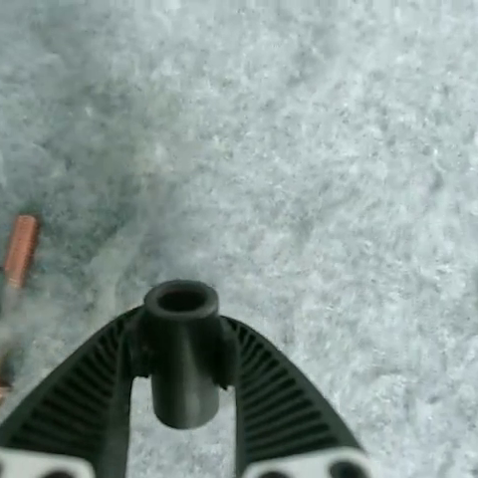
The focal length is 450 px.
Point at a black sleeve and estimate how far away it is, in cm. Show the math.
Location: (181, 374)
Endpoints: (183, 280), (183, 429)
Apparent size = 429 - 280 = 149 px
Physical size ≈ 4.0 cm
Depth = focal length * physical size / apparent size = 450 * 4.0 / 149 = 12.1 cm
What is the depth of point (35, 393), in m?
0.09
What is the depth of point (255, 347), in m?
0.11
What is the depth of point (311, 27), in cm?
21.3
